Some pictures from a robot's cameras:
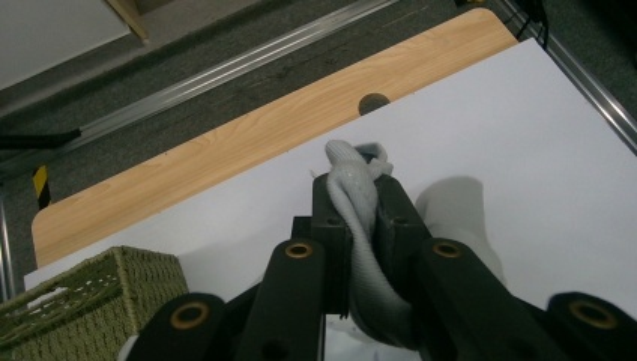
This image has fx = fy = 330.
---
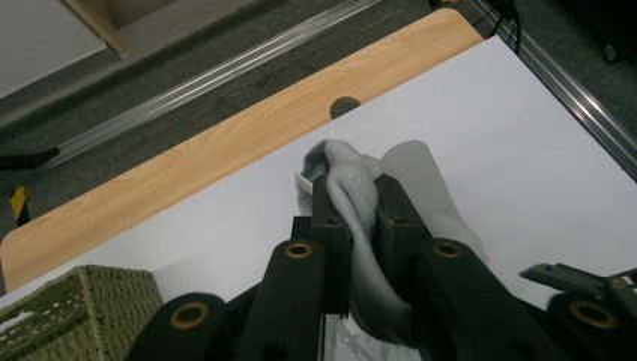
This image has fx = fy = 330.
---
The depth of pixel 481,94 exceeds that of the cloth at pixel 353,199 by 35.6 centimeters.
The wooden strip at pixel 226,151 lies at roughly 48.8 centimeters from the camera.
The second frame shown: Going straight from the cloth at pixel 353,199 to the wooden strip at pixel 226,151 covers 42.6 centimeters.
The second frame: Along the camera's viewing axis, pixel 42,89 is 127.1 centimeters out.
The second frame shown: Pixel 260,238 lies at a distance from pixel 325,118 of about 19.8 centimeters.
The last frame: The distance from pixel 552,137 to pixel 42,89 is 165.6 centimeters.
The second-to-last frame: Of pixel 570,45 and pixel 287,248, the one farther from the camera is pixel 570,45.
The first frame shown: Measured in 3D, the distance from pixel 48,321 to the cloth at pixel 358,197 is 50.0 centimeters.
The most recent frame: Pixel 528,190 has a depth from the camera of 40.1 centimeters.
